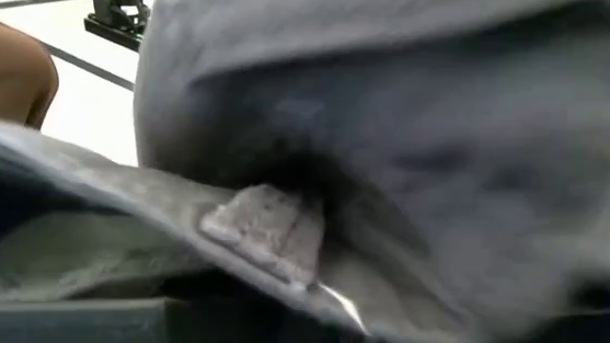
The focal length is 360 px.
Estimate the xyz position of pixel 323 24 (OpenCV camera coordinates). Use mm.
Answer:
(3, -24, 56)

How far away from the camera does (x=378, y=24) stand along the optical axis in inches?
2.10

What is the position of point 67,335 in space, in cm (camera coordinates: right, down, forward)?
(-2.4, 1.6, 3.7)

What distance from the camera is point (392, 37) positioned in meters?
0.053

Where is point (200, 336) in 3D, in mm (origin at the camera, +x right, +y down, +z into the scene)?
(-13, 20, 44)

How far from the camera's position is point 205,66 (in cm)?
6.6

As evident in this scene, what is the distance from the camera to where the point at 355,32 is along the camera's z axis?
0.055 m

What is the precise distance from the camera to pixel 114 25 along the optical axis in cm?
55.2

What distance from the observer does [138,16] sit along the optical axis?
538 millimetres

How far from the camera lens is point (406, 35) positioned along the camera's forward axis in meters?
0.052

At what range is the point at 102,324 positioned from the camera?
0.036 meters

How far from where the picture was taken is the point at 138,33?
0.551 meters
